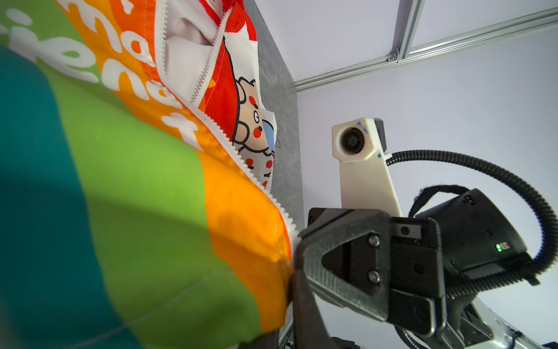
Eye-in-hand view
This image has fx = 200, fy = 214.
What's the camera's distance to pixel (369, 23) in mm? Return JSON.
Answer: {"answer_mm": 586}
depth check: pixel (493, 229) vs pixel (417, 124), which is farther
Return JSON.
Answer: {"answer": "pixel (417, 124)"}
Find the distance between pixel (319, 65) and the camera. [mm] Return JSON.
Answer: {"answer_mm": 737}
